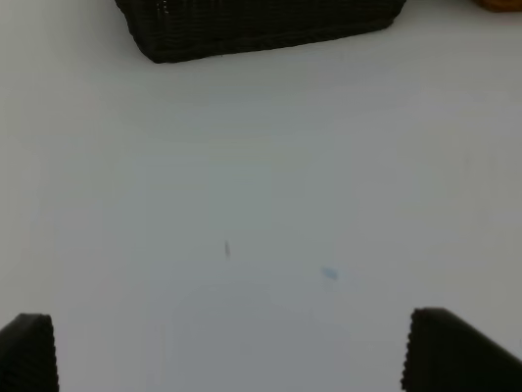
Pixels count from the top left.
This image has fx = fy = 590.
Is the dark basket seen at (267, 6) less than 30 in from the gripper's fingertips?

Yep

